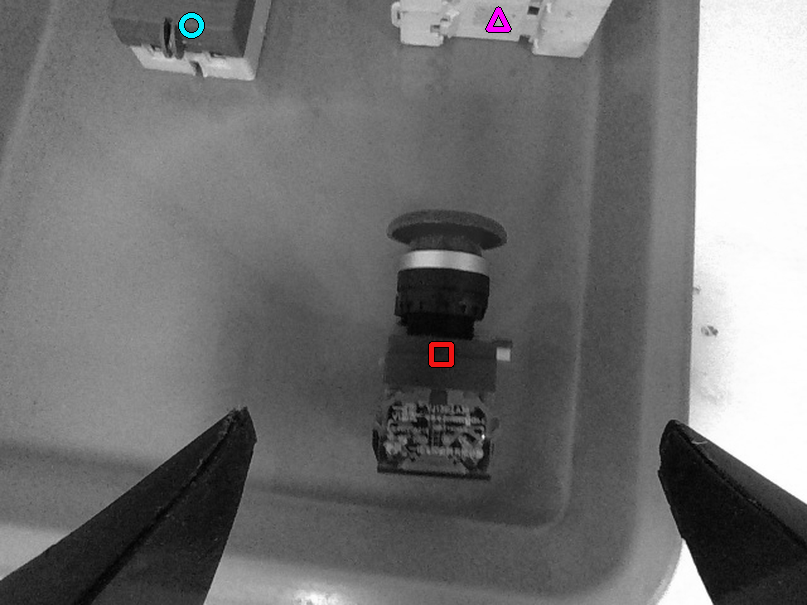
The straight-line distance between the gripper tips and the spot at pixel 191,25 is 156 mm.
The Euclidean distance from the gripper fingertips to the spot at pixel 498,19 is 160 mm.
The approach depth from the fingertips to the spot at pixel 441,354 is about 41 mm.
